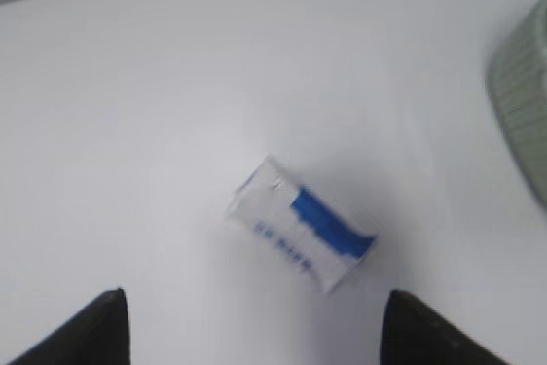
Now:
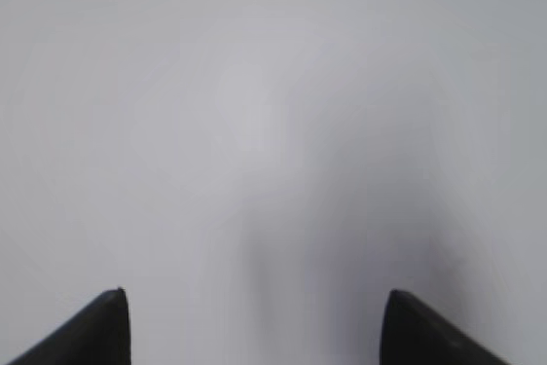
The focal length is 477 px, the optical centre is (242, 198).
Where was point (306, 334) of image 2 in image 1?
out of view
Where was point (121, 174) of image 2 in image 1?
out of view
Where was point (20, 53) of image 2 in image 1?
out of view
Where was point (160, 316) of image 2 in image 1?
out of view
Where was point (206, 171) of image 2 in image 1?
out of view
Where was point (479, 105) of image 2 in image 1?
out of view
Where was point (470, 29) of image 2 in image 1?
out of view
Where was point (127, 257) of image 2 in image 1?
out of view
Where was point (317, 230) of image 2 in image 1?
out of view
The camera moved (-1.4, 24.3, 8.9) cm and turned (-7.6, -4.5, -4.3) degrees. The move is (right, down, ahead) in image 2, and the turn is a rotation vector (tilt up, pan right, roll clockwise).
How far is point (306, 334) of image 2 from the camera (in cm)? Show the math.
Match in image 1: out of view, so can't triangulate
Estimated depth ≈ 27.4 cm
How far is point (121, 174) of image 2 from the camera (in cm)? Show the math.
Match in image 1: out of view, so can't triangulate
Estimated depth ≈ 28.2 cm
